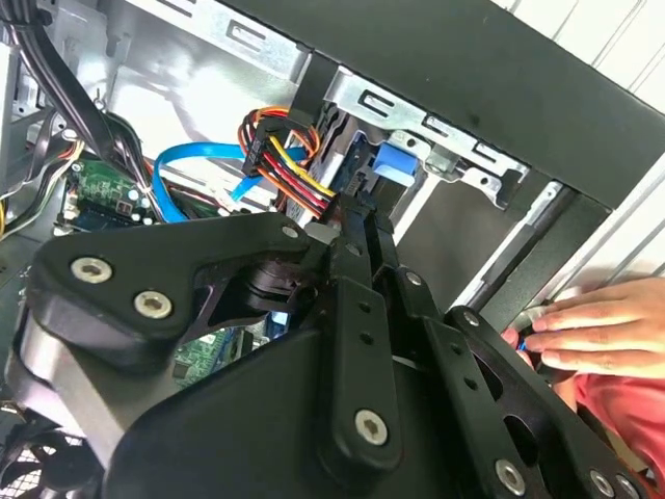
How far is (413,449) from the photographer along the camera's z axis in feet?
0.231

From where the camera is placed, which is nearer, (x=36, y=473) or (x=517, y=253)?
(x=517, y=253)

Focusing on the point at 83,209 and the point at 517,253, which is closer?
the point at 517,253

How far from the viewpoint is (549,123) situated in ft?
0.466

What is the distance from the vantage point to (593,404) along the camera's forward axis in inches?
25.43

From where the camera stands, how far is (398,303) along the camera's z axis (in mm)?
115

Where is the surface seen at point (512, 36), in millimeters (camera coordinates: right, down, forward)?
(57, -66, 128)

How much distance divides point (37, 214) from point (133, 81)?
128 mm

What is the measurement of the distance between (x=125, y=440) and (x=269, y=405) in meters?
0.021

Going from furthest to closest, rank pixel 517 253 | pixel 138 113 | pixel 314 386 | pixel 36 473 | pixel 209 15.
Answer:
pixel 36 473
pixel 138 113
pixel 517 253
pixel 209 15
pixel 314 386

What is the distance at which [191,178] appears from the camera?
32.5 cm

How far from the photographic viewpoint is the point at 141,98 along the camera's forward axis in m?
0.294

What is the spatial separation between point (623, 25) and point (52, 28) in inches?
14.26

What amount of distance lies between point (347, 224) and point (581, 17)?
26.9cm

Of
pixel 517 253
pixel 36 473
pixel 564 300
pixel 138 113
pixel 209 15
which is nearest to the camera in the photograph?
pixel 209 15

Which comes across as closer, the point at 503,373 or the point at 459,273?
the point at 503,373

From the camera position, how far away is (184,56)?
0.281m

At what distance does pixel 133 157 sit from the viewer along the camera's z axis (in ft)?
0.781

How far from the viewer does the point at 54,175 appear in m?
0.297

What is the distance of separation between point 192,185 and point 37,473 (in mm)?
263

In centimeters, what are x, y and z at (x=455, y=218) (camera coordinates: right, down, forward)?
(7.5, -1.7, 24.8)

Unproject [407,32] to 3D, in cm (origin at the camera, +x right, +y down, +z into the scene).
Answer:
(2.4, -6.6, 12.6)

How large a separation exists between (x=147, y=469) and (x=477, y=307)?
16.2cm
